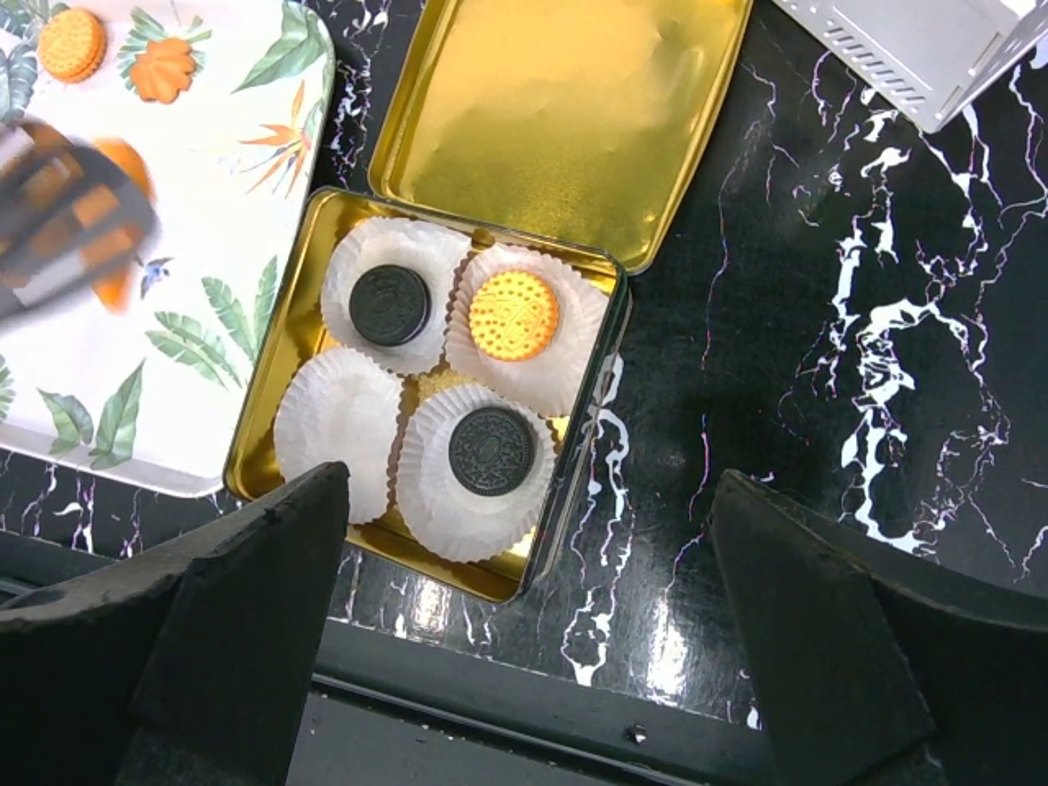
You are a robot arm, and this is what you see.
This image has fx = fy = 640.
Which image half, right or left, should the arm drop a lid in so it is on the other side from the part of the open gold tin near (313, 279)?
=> right
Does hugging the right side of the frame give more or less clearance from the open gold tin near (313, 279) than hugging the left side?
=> more
